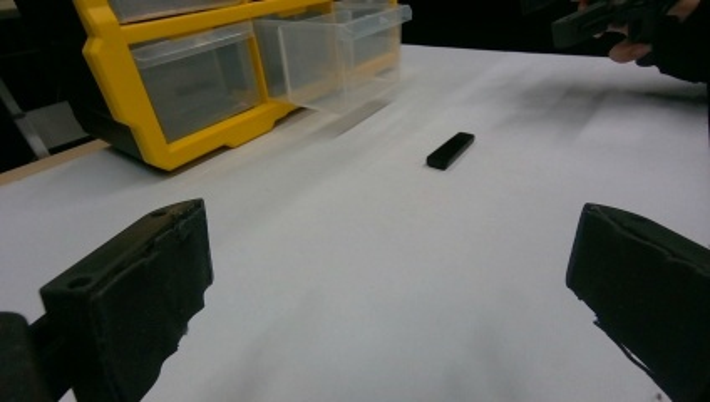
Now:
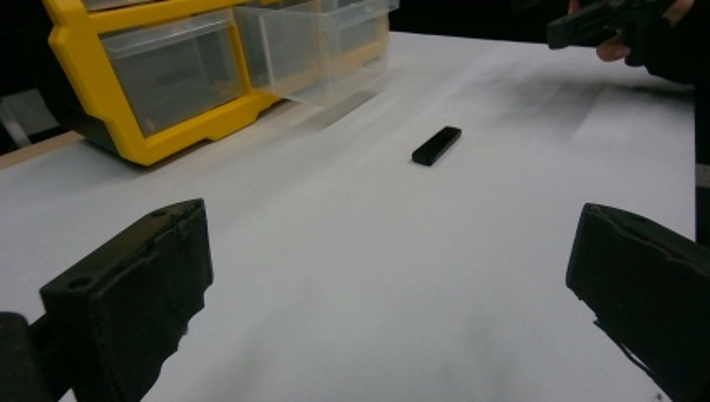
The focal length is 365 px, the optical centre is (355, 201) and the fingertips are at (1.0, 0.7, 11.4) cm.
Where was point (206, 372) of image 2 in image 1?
[213, 374]
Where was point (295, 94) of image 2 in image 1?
[311, 103]
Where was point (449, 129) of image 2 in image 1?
[462, 135]
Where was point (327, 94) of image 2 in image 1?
[342, 102]
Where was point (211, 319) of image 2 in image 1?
[217, 324]
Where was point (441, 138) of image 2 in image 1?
[454, 143]
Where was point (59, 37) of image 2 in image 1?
[93, 47]
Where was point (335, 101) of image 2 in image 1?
[350, 109]
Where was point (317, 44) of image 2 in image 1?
[333, 54]
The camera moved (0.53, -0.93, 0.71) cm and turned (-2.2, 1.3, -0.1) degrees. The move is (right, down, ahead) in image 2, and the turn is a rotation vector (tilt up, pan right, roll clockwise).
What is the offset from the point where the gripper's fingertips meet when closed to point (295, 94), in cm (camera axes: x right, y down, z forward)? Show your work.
Same point in image 1: (311, 103)
Lens distortion: small
With the camera's turn undone = (311, 103) rotated by (2.2, -1.3, 0.1) degrees = (302, 87)
Disparity in x = 302 - 295 = 7 px, too small to triangulate
Depth ~ 34.7 cm
Right of the camera = (x - centre x) * depth / focal length = (295 - 355) * 34.7 / 365 = -5.7 cm
Down from the camera = (y - centre y) * depth / focal length = (94 - 201) * 34.7 / 365 = -10.2 cm
From the fingertips = (right, down, depth) - fingertips = (-5.7, -10.2, 34.7) - (1.0, 0.7, 11.4) = (-6.7, -10.9, 23.3) cm
Between the fingers? no
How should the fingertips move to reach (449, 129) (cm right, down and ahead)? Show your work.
Same point in image 1: (462, 135)
Lens distortion: small
With the camera's turn undone = (462, 135) rotated by (2.2, -1.3, 0.1) degrees = (454, 121)
Disparity in y = 121 - 129 = -8 px, too small to triangulate
Depth ~ 32.3 cm
Right of the camera = (x - centre x) * depth / focal length = (449 - 355) * 32.3 / 365 = 8.3 cm
Down from the camera = (y - centre y) * depth / focal length = (129 - 201) * 32.3 / 365 = -6.4 cm
From the fingertips = (right, down, depth) - fingertips = (8.3, -6.4, 32.3) - (1.0, 0.7, 11.4) = (7.3, -7.1, 20.9) cm
Between the fingers? no
